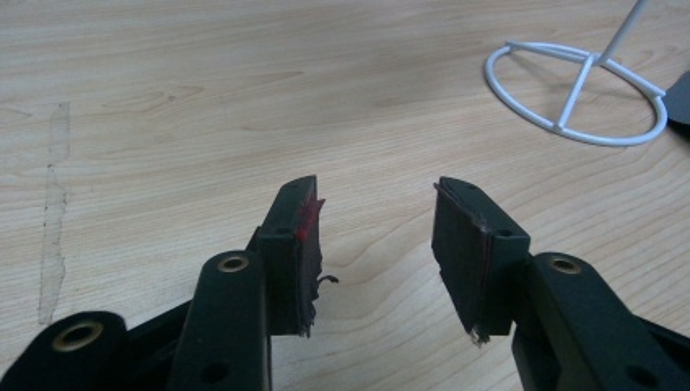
Depth reading at the surface at <176, 323>?
1: 0.067 metres 2: 0.120 metres 3: 0.038 metres 4: 0.213 metres
1
distance camera the surface at <430, 300>
1: 0.022 metres 2: 0.157 metres 3: 0.042 metres 4: 0.081 metres
2
Kindly provide the distance between the surface at <305, 294> and the surface at <176, 323>.
1: 0.027 metres 2: 0.051 metres
1
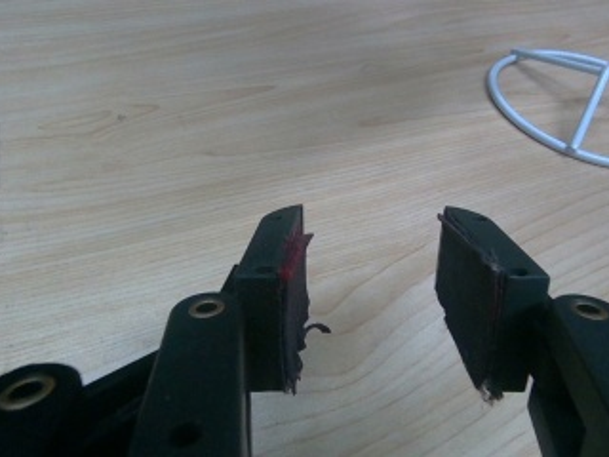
Depth reading at the surface at <391, 416>?
1: 0.569 metres 2: 0.140 metres 3: 0.282 metres 4: 0.069 metres
2
distance camera the surface at <505, 259>
1: 0.163 metres 2: 0.076 metres 3: 0.348 metres 4: 0.036 metres
2
Kindly provide the distance between the surface at <42, 256> and the surface at <360, 63>.
1: 0.415 metres 2: 0.759 metres 3: 0.227 metres
3
